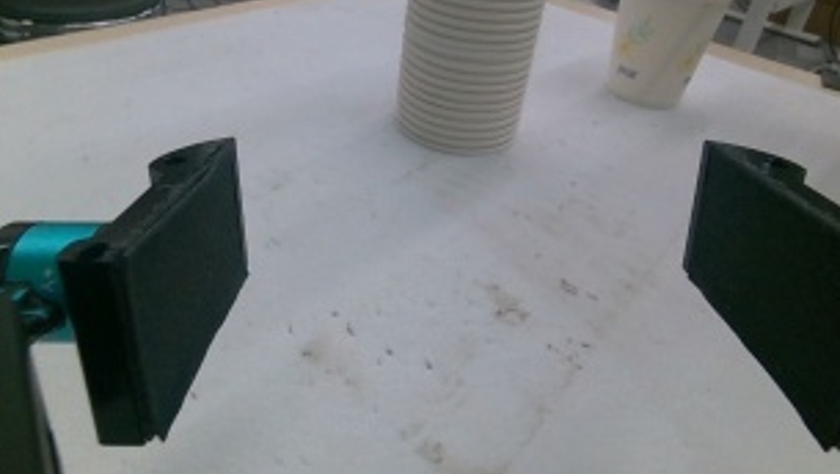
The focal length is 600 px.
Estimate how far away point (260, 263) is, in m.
0.23
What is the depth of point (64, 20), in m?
1.01
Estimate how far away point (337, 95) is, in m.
0.37
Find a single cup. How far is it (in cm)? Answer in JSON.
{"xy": [667, 34], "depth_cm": 38.1}
